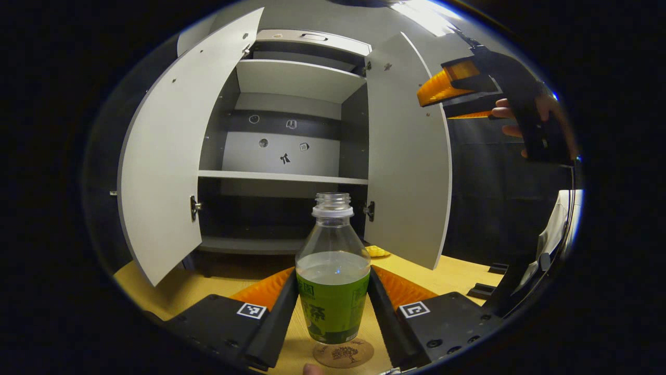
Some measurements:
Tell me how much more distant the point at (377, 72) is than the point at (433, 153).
Roughly 14.6 centimetres farther from the camera.
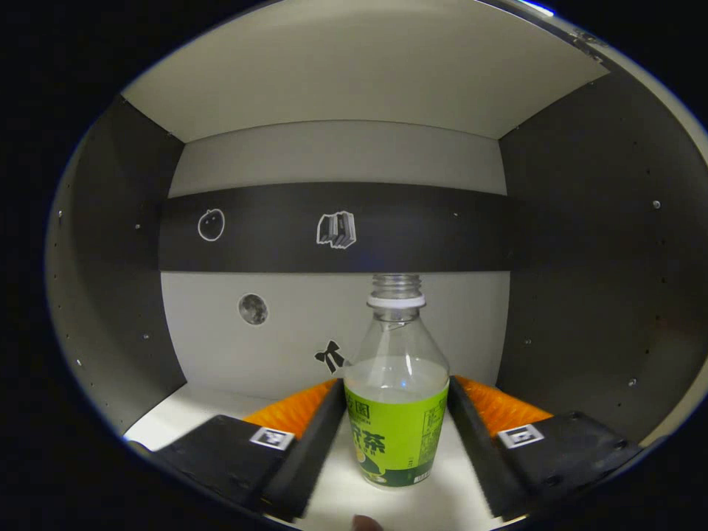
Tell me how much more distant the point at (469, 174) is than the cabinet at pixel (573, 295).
Roughly 12.4 centimetres farther from the camera.
